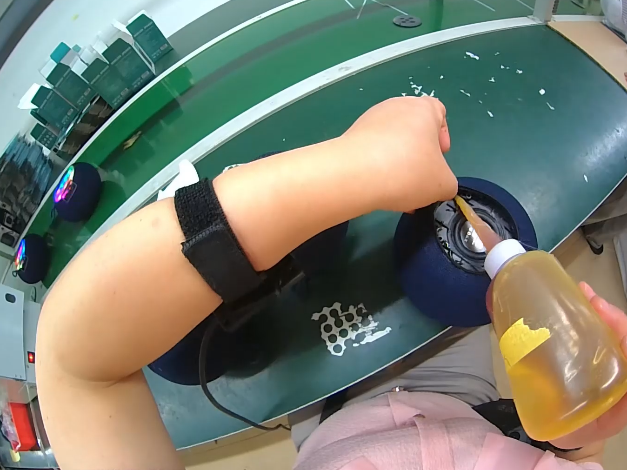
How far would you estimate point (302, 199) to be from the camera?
123 millimetres

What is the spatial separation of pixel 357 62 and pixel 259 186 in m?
0.432

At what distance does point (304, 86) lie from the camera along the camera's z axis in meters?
0.438

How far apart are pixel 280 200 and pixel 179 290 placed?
0.059 m

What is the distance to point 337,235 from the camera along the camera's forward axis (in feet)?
1.061

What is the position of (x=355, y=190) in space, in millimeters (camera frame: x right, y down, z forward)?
(19, -20, 128)

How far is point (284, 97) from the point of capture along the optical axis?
0.439 metres

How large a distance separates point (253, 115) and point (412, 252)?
359mm

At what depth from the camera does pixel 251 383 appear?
291mm

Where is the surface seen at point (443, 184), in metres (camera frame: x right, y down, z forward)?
(0.073, -0.030, 0.149)

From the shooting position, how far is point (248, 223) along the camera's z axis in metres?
0.120

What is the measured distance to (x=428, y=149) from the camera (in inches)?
5.53

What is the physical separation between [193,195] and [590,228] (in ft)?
4.306

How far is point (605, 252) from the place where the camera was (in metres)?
0.727

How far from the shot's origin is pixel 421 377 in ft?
1.262

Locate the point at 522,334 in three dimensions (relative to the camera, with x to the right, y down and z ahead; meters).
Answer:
(0.097, 0.045, 0.100)

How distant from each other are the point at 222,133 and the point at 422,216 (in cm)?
36.9
